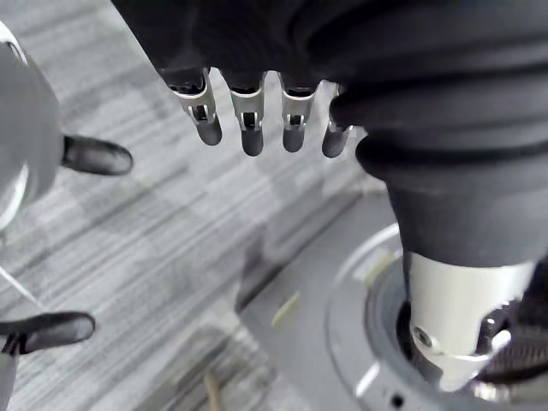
Q: Please tell me the depth of the spot at pixel 149,235 as seen from the camera. Answer in cm. Number only.
A: 55.6
Q: Judging from the image, how far is the spot at pixel 102,100 from the spot at pixel 162,126? Answer in cm. Number only.
A: 11.0
Q: Is the spot at pixel 384,304 in front of the spot at pixel 288,157, as seen from the camera? (yes/no)
A: yes
Q: Let me know the depth of the spot at pixel 102,100. Answer in cm. Number only.
A: 49.6
Q: Estimate the distance from the camera to the spot at pixel 162,126. Answer in cm. Number only.
A: 54.4
